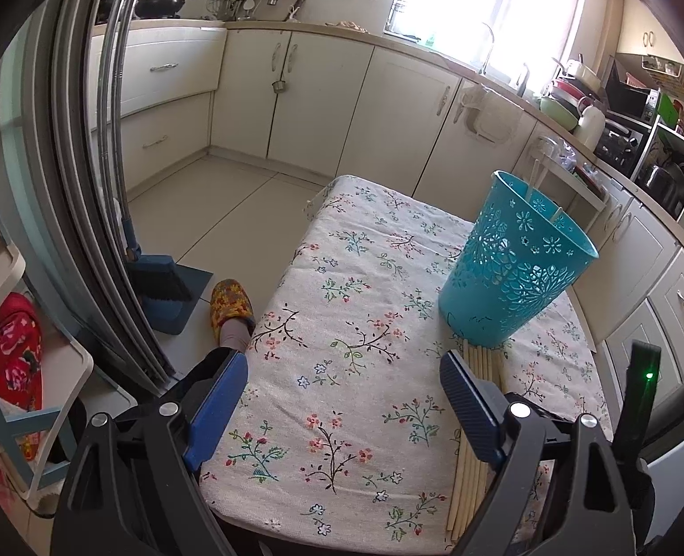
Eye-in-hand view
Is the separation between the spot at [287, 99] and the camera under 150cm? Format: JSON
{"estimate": true}
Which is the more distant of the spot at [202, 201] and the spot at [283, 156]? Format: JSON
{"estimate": "spot at [283, 156]"}
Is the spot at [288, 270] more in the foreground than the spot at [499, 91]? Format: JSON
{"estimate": true}
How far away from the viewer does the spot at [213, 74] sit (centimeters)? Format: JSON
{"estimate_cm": 92.1}
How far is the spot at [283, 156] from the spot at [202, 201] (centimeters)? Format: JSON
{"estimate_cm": 45.8}
